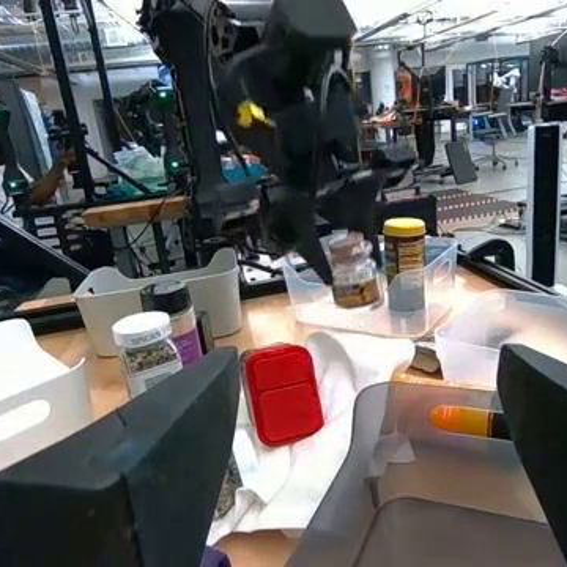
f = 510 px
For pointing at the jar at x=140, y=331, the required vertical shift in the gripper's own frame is down.
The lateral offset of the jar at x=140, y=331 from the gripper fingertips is 15 centimeters to the left.
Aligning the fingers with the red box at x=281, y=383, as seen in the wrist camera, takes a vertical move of 14 centimeters down.
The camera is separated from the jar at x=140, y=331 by 40 centimeters.
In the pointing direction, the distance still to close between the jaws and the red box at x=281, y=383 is 22 centimeters.
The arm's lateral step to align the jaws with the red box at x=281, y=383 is 4 centimeters to the left.
